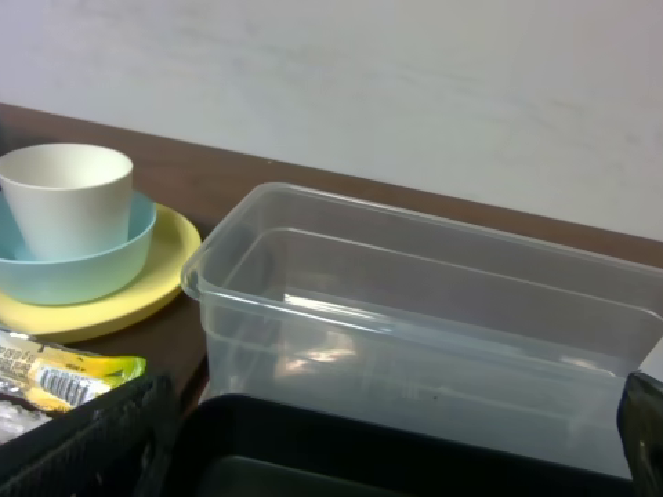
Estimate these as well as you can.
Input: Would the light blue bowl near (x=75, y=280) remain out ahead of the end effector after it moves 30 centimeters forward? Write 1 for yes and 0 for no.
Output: 0
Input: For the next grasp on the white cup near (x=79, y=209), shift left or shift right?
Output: left
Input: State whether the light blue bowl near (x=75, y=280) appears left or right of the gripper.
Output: left
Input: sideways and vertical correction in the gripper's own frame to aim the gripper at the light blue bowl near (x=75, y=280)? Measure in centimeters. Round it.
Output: 21 centimeters to the left; 7 centimeters down
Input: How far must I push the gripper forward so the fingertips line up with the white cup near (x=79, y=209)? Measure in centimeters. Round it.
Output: around 20 centimeters
